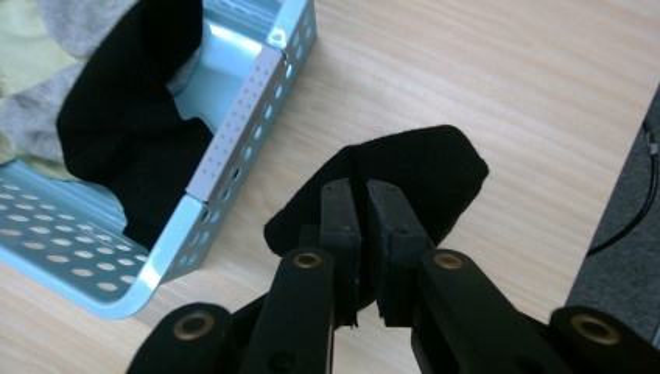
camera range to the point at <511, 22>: 23.9 cm
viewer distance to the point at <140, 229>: 22.5 cm
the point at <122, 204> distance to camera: 23.0 cm
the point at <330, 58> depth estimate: 24.4 cm
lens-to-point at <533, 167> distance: 22.7 cm
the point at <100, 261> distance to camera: 18.6 cm
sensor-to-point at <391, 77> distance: 24.0 cm
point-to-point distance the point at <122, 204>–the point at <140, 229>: 2.3 cm
